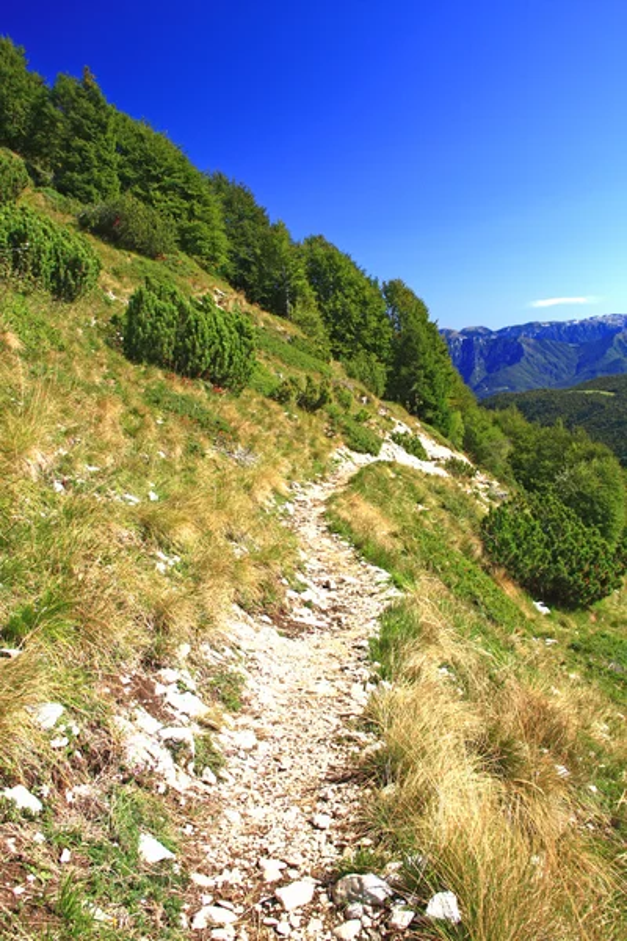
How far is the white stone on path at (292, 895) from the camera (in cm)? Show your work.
Opposite edges: (277, 901), (315, 884)
True size: about 21.8 cm
Size in pixels = sqrt((315 - 277)^2 + (901 - 884)^2) = 42 px
Focal length: about 480 px
Distance from the camera = focal length * true size / size in pixels = 480 * 21.8 / 42 = 249.1 cm
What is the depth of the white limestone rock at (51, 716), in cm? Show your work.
Opposite edges: (34, 714), (63, 714)
True size: about 16.4 cm
Size in pixels = 63 - 34 = 29 px
Distance from the camera = focal length * true size / size in pixels = 480 * 16.4 / 29 = 271.4 cm
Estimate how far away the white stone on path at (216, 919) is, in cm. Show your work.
Opposite edges: (191, 922), (237, 917)
True size: about 22.3 cm
Size in pixels = sqrt((237 - 191)^2 + (922 - 917)^2) = 46 px
Distance from the camera = focal length * true size / size in pixels = 480 * 22.3 / 46 = 232.7 cm
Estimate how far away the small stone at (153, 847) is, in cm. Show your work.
Opposite edges: (142, 833), (173, 859)
True size: about 21.3 cm
Size in pixels = sqrt((173 - 142)^2 + (859 - 833)^2) = 40 px
Distance from the camera = focal length * true size / size in pixels = 480 * 21.3 / 40 = 255.6 cm
